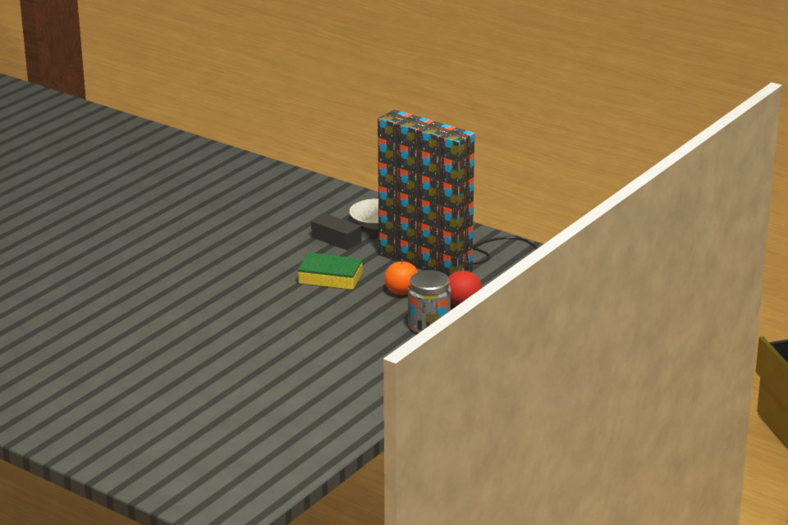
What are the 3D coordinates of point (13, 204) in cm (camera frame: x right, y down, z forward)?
(-78.4, -11.9, 398.9)

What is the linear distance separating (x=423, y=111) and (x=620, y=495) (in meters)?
3.008

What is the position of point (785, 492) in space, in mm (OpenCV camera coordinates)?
(870, 511, 4298)

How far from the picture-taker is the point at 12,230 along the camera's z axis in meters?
3.884

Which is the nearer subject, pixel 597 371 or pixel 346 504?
pixel 597 371

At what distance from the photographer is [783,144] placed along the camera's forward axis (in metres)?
5.928

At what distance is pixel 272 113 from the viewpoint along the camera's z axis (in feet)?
20.186

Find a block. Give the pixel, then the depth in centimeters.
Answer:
(336, 231), 380.2 centimeters

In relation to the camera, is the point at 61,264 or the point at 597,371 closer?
the point at 597,371

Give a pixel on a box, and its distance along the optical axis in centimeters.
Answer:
(425, 193), 364.7 centimeters

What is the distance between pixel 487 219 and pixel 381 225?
5.787 ft

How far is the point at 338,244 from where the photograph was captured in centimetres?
381.2

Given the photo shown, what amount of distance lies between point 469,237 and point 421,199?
0.118 m

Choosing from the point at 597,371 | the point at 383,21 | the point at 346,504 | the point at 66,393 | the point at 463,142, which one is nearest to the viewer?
the point at 597,371

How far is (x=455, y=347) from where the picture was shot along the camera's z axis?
267.8 cm

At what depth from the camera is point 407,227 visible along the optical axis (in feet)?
12.171

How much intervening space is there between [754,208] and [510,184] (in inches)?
89.67

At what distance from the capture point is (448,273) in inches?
145.33

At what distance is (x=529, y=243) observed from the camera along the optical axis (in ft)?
12.534
